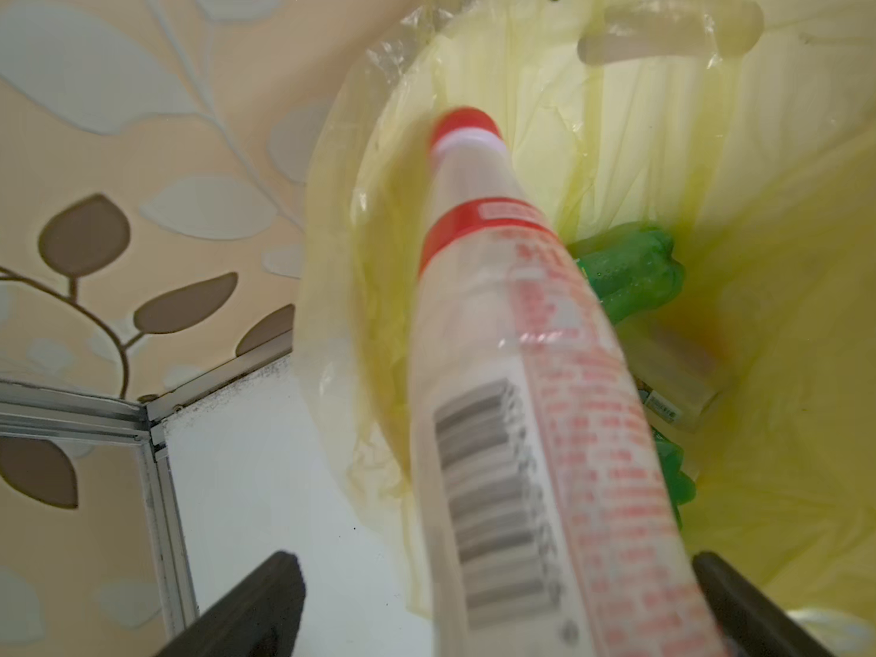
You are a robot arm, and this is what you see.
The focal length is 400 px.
Q: The yellow liner at pixel (x=849, y=305) relative to the end effector axis, up/down, as seen from the wrist camera? I need it in cm. Round it.
A: up: 1 cm
Q: Suppose you drive the end effector forward by 8 cm. Would you still come up short of the yellow liner at pixel (x=849, y=305)?
a. No
b. Yes
A: b
Q: In this picture, the yellow liner at pixel (x=849, y=305) is left of the gripper or right?
a. left
b. right
A: b
